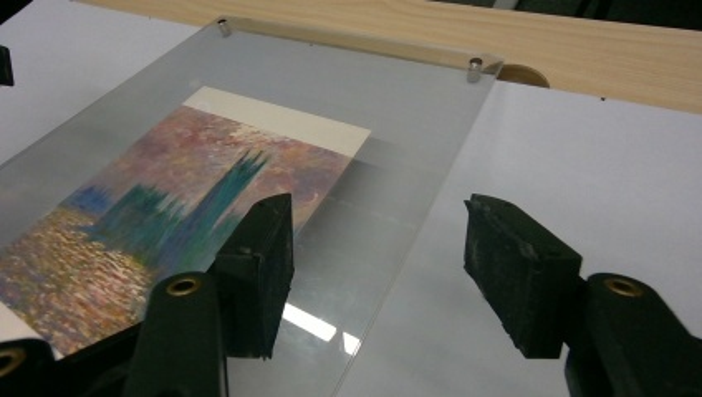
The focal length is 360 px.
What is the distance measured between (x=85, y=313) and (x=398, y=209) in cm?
15.0

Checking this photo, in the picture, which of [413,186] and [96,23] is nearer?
[413,186]

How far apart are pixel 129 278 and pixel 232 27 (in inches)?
10.06

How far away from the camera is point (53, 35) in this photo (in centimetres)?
37.7

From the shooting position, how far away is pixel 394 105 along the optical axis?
0.234 m

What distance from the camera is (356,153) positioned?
0.188 metres

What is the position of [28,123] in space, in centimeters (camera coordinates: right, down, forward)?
(-27.7, -6.4, 30.8)

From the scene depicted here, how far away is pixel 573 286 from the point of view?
0.221 feet

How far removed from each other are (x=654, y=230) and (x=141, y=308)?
228 mm

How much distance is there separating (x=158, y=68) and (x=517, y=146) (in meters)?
0.293

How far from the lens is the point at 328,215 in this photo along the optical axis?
20.4 centimetres

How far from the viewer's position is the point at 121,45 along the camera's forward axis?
0.342 m

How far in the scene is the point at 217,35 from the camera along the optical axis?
0.315 meters

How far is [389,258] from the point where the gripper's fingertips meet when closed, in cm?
7.7

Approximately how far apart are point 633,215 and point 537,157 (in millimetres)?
51

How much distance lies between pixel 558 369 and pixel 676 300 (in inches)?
2.32

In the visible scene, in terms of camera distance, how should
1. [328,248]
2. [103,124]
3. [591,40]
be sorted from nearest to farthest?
[328,248] < [591,40] < [103,124]

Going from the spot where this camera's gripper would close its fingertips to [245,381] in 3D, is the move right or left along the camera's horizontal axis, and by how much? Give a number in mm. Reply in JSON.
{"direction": "left", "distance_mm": 58}

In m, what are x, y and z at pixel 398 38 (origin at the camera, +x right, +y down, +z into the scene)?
(0.037, -0.124, 0.279)

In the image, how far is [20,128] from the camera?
30.7 centimetres

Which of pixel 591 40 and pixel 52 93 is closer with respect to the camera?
pixel 591 40

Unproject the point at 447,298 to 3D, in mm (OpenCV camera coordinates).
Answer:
(46, 48, 170)

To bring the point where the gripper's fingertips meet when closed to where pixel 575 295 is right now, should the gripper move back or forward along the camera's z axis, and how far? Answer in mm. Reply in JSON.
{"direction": "back", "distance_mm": 44}

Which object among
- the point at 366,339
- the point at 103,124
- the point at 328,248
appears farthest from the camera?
the point at 103,124

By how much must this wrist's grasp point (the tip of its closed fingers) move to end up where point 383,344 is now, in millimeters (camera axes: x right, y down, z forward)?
(6, 61, 53)

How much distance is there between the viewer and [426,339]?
6.41 inches

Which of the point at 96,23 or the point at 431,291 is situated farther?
the point at 96,23
